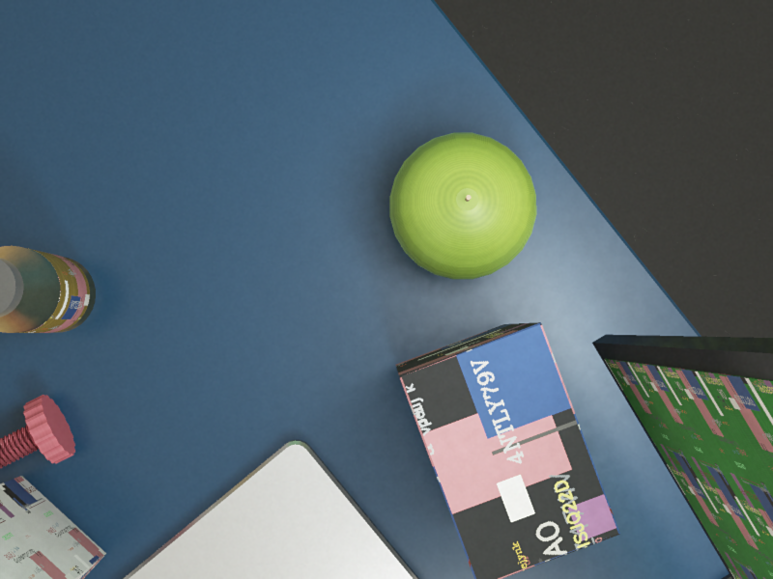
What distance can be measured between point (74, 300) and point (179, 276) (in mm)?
70

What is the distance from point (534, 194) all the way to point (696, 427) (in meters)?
0.222

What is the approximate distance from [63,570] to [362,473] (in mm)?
177

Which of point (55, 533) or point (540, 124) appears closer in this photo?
point (55, 533)

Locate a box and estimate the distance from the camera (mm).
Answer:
(507, 450), 549 mm

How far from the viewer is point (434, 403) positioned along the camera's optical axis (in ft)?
1.802

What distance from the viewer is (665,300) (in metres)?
0.721

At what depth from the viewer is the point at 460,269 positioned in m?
0.666

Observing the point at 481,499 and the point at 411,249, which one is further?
the point at 411,249

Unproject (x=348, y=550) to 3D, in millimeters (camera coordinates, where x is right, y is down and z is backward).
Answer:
(-22, 150, -704)

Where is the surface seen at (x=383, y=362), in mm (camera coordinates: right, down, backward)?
(-2, 43, -720)

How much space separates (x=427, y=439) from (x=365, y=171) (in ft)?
0.735

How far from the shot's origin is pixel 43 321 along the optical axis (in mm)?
638

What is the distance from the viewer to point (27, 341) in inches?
28.34

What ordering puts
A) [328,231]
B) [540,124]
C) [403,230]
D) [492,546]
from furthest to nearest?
[540,124]
[328,231]
[403,230]
[492,546]

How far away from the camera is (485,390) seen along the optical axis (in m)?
0.549

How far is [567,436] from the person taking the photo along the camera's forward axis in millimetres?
549

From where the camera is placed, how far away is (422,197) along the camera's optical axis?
653 millimetres
